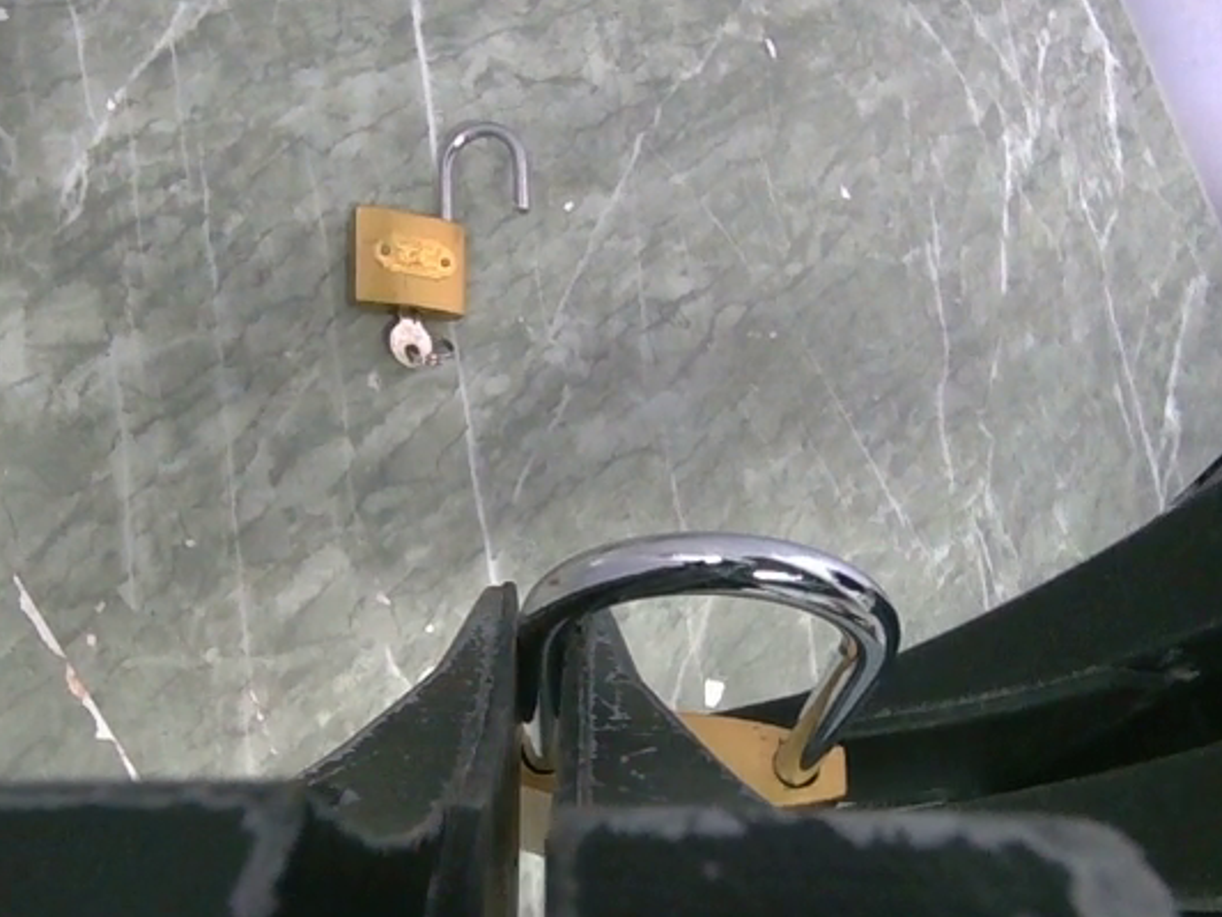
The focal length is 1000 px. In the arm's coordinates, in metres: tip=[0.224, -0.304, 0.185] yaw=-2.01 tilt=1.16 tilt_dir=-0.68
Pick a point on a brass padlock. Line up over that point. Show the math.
Brass padlock: at (407, 265)
Spot straight below the gripper: (556, 612)
Offset right in the picture ≈ 0.019 m (as if seen from straight overhead; perspective puts the point's pixel left of the landing spot)
Offset up in the picture ≈ 0.122 m
Picture right, in the arm's axes = (cos(yaw), sin(yaw)) = (cos(-2.01), sin(-2.01)) = (-0.425, -0.905)
Picture up, in the arm's axes = (-sin(yaw), cos(yaw)) = (0.905, -0.425)
Move = offset right × picture right + offset up × picture up = 0.019 × (-0.425, -0.905) + 0.122 × (0.905, -0.425) = (0.102, -0.069) m
New position = tip + move = (0.224, -0.304) + (0.102, -0.069) = (0.326, -0.373) m
Distance to move = √(0.102² + (-0.069)²) = 0.123 m
Already lined up (within 0.02 m)? 0.123 ≥ 0.02, so no
